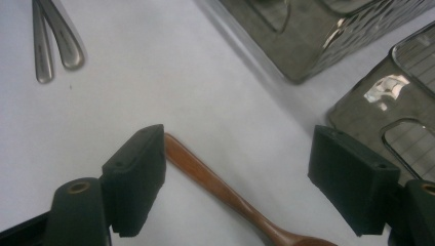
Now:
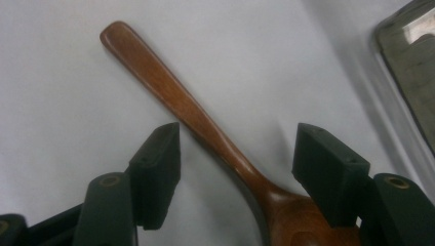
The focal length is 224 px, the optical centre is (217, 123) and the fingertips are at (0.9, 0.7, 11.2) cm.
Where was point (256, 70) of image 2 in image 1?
[256, 151]
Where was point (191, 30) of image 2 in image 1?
[210, 131]
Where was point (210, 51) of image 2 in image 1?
[224, 143]
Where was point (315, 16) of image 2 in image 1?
[287, 111]
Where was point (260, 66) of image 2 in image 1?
[258, 148]
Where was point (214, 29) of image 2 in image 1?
[224, 128]
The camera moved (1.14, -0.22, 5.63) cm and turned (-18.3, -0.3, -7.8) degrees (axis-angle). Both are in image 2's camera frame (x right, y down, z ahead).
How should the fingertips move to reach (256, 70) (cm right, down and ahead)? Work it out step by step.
Match in image 1: (256, 151)
Lens distortion: small, but there's too little parallax to triangulate reliably
Depth by eye ≈ 11.9 cm
Right of the camera = (x - centre x) × depth / focal length = (256 - 217) × 11.9 / 224 = 2.1 cm
Down from the camera = (y - centre y) × depth / focal length = (70 - 123) × 11.9 / 224 = -2.8 cm
Offset = (right, down, depth) - fingertips = (2.1, -2.8, 11.9) - (0.9, 0.7, 11.2) = (1.2, -3.5, 0.7) cm
Between the fingers? no
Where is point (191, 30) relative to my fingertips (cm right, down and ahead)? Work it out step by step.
Match in image 1: (210, 131)
Lens distortion: small
With the camera's turn undone = (210, 131) rotated by (18.3, 0.3, 7.8) degrees = (215, 57)
Shift in y = 57 - 30 = 27 px
Pixels from centre = 57 - 123 = -66 px
Depth = (focal length × move down - pixels from centre × move ahead) / shift = (224 × (-0.22) - (-66) × 5.63) / 27 = (-49.28 - (-371.58)) / 27 = 322.3 / 27 = 11.9 cm
Right of the camera = (x - centre x) × depth / focal length = (191 - 217) × 11.9 / 224 = -1.4 cm
Down from the camera = (y - centre y) × depth / focal length = (30 - 123) × 11.9 / 224 = -4.9 cm
Offset = (right, down, depth) - fingertips = (-1.4, -4.9, 11.9) - (0.9, 0.7, 11.2) = (-2.3, -5.6, 0.7) cm
Between the fingers? no
